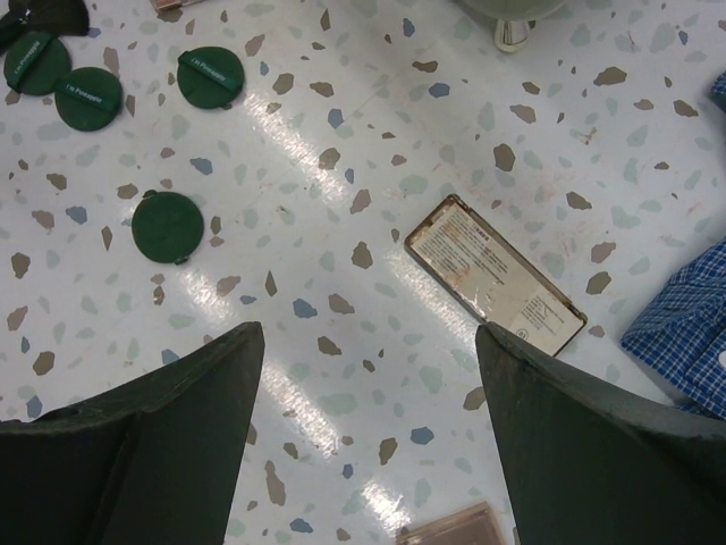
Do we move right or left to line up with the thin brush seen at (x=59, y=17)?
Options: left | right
left
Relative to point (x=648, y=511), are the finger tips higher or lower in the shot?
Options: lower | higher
higher
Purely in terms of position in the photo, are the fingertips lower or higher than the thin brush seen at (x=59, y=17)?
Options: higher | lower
lower
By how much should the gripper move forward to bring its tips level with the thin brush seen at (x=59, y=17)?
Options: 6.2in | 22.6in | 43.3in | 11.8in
11.8in
